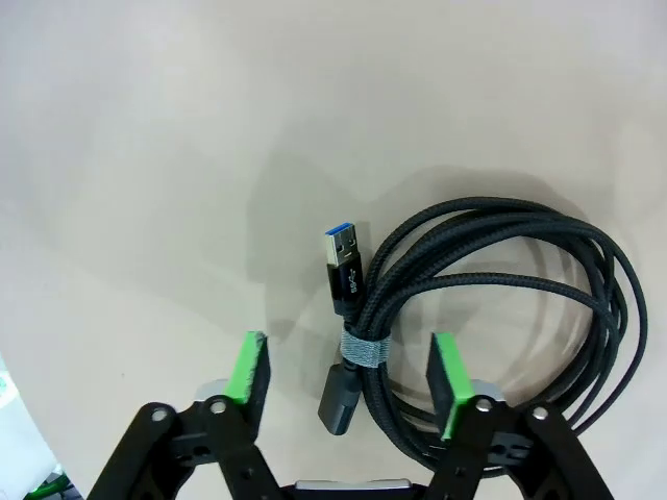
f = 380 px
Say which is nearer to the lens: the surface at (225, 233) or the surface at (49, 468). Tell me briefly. The surface at (225, 233) is the nearer one.
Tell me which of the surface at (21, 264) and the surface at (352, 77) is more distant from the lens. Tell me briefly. The surface at (21, 264) is more distant.
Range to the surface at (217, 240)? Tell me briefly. 15.1 centimetres from the camera.
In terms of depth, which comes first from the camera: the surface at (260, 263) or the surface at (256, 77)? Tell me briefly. The closer one is the surface at (256, 77).
